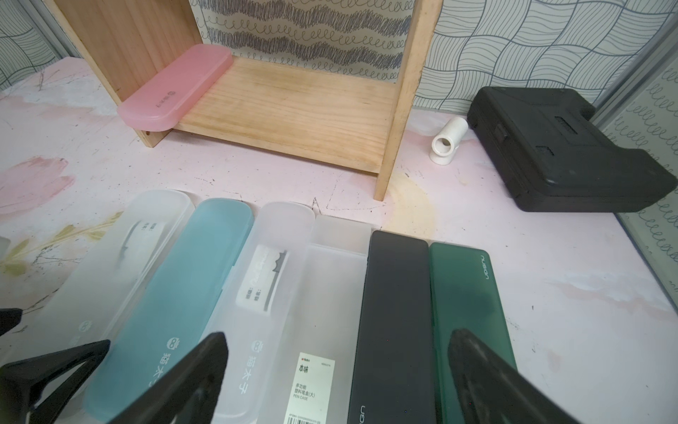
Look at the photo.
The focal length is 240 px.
end effector move to the pink case at <172, 92> (L/R, U/D, F/B) - 9.2 inches to the left / 2.9 inches up / 12.0 inches forward
end effector move to the black moulded case at <550, 147> (L/R, U/D, F/B) - 12.0 inches to the right / 0.4 inches up / 11.0 inches forward
